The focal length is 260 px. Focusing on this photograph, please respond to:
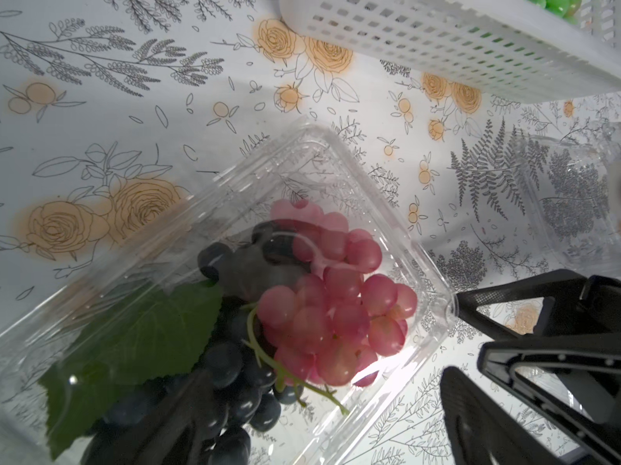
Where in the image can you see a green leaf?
(139, 333)

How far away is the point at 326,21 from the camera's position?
16.4 centimetres

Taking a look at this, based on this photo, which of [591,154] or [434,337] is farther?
[591,154]

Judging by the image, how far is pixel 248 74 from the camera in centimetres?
18.2

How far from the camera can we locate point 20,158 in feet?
0.470

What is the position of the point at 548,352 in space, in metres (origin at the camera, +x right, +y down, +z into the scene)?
(0.112, 0.053, 0.118)

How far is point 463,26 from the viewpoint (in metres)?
0.147

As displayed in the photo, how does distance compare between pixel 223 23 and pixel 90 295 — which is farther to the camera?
pixel 223 23

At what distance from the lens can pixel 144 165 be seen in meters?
0.161

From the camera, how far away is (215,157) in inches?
6.86

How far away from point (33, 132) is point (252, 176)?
11.4cm

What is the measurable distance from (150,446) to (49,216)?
13.7 cm

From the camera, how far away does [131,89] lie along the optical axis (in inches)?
6.28

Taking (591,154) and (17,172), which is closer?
(17,172)

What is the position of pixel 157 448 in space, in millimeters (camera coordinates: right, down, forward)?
(-42, 55, 74)

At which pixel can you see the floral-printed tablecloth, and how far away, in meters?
(106, 80), 0.155 meters

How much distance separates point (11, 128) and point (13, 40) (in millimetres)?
43

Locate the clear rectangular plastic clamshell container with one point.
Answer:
(228, 189)

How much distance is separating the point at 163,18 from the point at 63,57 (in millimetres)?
59

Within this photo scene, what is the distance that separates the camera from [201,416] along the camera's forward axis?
93 mm
